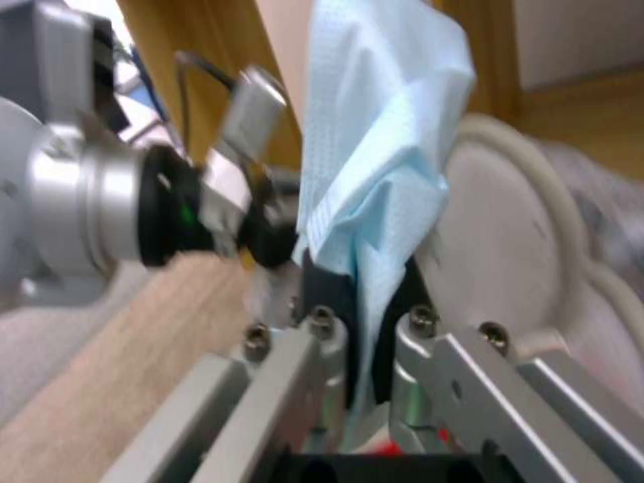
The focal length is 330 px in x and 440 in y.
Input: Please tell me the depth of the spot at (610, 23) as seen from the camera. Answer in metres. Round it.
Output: Approx. 0.73 metres.
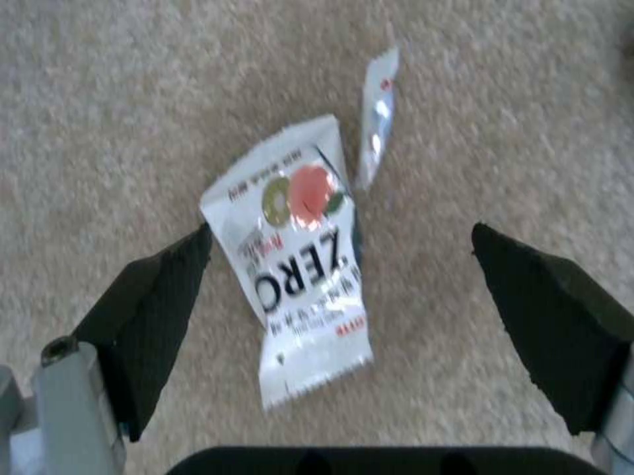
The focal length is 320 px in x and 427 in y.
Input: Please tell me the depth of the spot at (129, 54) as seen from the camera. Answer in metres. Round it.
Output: Approx. 0.15 metres.
